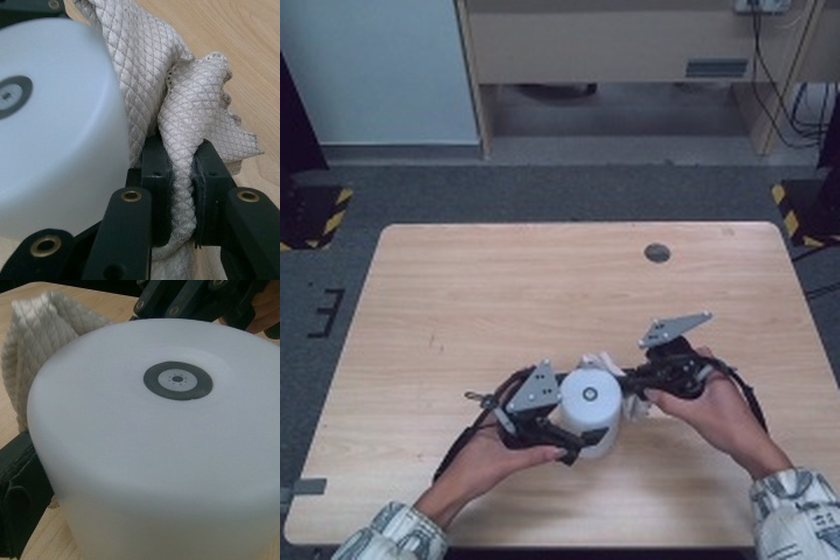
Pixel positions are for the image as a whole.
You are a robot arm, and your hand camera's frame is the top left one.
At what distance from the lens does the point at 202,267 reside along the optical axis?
151mm

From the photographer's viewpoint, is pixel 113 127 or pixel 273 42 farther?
pixel 273 42

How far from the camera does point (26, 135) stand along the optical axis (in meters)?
0.078

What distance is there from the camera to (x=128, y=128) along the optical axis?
8.0 centimetres

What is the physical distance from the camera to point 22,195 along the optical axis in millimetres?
71

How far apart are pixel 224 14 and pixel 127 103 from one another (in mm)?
239

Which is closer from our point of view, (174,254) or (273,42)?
(174,254)

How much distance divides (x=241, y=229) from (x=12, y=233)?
0.220 ft

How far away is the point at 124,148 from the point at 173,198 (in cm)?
2.2

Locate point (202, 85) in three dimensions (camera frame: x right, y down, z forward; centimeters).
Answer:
(2.3, -2.0, 9.2)

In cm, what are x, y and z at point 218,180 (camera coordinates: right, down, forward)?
(2.3, 1.2, 7.3)

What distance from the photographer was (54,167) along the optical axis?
7.3cm

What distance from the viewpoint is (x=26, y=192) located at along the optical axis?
71mm

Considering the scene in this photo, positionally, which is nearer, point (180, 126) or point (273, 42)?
point (180, 126)

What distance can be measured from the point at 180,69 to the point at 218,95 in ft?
0.058

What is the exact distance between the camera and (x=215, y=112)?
0.317ft

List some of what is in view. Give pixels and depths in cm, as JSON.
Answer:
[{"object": "white quilted cloth", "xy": [181, 110], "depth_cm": 9.0}]

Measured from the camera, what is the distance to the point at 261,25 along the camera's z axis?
0.239 meters
